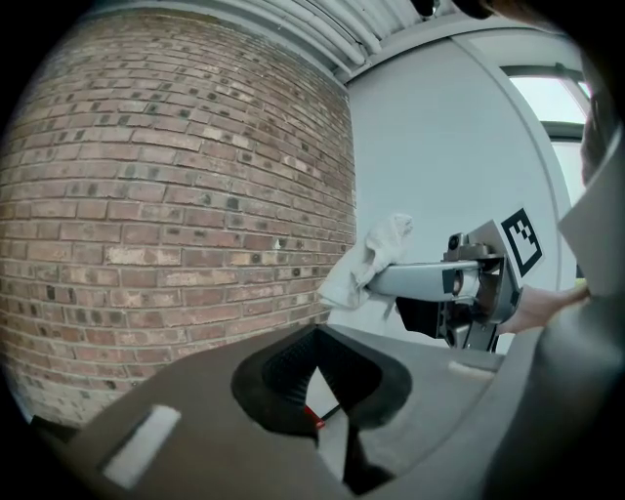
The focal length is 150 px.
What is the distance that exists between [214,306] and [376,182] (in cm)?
102.1

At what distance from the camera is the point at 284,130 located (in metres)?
0.543

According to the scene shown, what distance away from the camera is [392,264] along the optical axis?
12.5 cm

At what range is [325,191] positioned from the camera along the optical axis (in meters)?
0.717

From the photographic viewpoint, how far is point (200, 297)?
367 mm

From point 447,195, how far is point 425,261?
0.367 metres

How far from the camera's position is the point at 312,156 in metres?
0.657

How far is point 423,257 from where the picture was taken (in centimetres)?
66.1

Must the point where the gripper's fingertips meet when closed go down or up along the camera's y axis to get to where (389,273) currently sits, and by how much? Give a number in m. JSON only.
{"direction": "up", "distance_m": 0.034}

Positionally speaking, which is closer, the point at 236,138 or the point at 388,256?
the point at 388,256

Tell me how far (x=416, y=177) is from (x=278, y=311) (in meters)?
0.979

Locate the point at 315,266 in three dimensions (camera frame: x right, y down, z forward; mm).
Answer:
(5, 66, 677)

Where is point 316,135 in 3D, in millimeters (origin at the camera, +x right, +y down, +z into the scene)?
(11, -628, 672)

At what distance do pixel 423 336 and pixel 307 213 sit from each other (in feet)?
2.841

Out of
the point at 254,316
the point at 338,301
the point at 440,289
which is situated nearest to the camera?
the point at 440,289

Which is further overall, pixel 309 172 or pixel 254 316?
pixel 309 172

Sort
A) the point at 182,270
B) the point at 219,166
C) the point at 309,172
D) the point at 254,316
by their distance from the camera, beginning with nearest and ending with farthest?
1. the point at 182,270
2. the point at 219,166
3. the point at 254,316
4. the point at 309,172

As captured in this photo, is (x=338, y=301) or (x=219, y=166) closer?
(x=338, y=301)

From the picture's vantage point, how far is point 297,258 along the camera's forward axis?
60.7cm

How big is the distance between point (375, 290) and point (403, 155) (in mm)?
979

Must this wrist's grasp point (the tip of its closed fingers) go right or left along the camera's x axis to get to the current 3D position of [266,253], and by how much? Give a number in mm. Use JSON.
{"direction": "left", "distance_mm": 183}

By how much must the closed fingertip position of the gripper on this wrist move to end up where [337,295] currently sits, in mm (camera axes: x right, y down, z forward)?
(15, -9, 37)

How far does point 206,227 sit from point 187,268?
13.2cm

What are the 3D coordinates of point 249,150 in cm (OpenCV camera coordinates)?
(-23.9, -37.0, 45.2)

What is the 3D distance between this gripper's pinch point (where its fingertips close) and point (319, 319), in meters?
0.655

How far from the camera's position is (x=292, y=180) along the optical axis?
1.911 feet

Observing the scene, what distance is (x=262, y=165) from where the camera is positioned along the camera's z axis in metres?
0.491
